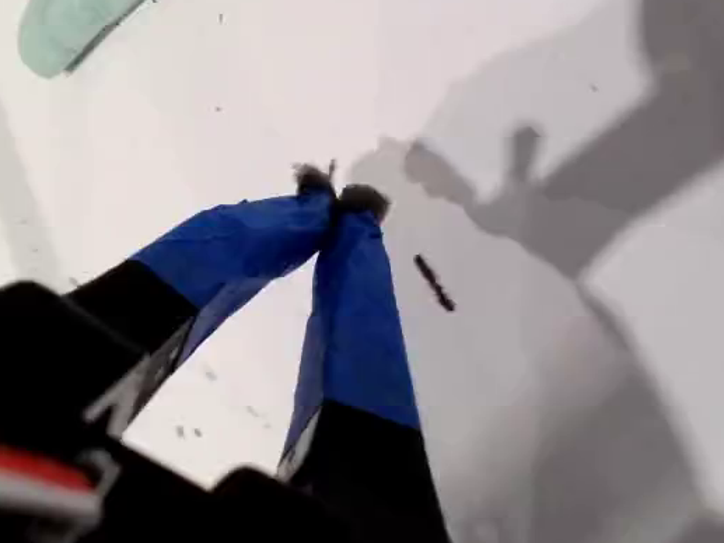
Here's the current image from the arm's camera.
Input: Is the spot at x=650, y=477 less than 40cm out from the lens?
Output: yes
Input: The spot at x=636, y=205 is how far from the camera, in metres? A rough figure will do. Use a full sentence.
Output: The z-distance from the camera to the spot at x=636, y=205 is 0.16m.
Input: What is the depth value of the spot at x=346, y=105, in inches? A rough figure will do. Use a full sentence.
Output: Seen from the camera, the spot at x=346, y=105 lies at a depth of 8in.
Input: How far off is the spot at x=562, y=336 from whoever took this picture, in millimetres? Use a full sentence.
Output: Seen from the camera, the spot at x=562, y=336 lies at a depth of 170mm.
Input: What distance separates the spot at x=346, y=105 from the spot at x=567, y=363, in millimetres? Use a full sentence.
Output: The actual distance between the spot at x=346, y=105 and the spot at x=567, y=363 is close to 95mm.
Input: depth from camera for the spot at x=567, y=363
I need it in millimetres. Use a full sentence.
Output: The estimated depth of the spot at x=567, y=363 from the camera is 170mm.
